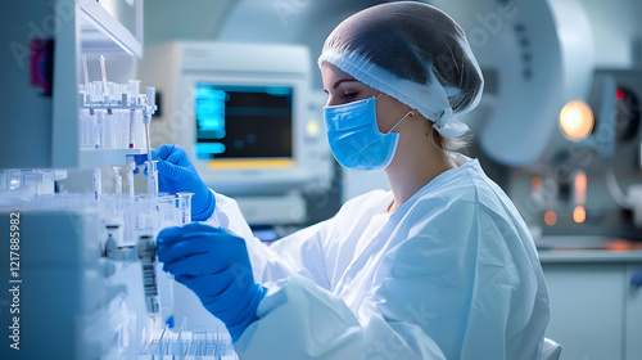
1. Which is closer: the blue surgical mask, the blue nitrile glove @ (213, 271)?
the blue nitrile glove
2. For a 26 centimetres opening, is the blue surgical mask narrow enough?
yep
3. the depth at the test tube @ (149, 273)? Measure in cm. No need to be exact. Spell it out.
one hundred thirty-five centimetres
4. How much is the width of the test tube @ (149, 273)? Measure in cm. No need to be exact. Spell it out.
two centimetres
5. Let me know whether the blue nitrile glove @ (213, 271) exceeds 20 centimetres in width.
nope
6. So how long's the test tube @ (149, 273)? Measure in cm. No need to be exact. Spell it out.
twelve centimetres
